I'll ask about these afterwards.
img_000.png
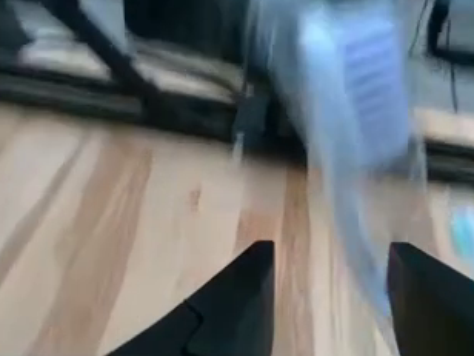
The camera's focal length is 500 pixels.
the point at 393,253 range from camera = 97 millimeters
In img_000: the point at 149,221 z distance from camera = 488 millimeters
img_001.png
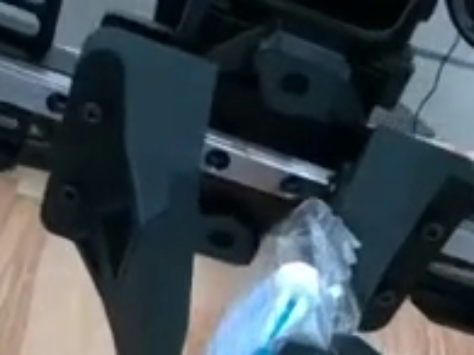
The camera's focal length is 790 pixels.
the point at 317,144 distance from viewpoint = 201 millimeters
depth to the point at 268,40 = 189 millimeters
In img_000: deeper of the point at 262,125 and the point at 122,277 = the point at 262,125
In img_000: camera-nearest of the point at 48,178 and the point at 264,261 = the point at 264,261
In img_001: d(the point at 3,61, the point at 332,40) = 80 millimeters
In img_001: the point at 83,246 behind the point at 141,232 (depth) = 38 millimeters
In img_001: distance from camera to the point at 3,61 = 191 millimeters
